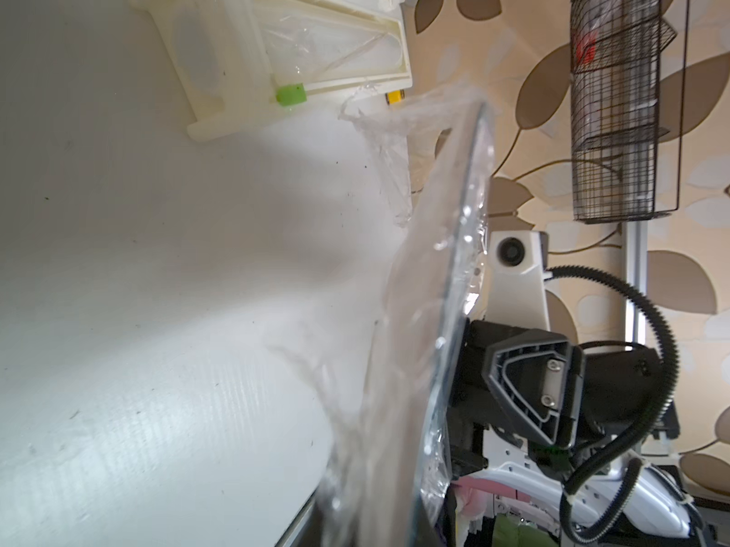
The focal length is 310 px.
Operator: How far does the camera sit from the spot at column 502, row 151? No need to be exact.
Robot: 0.63 m.
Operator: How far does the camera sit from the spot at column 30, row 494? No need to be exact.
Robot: 0.14 m.
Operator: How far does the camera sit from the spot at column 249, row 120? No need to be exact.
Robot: 0.19 m.
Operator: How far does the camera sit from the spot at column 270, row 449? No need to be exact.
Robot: 0.28 m.
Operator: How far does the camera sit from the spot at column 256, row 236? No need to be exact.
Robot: 0.27 m.
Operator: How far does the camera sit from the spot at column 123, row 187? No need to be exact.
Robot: 0.18 m.
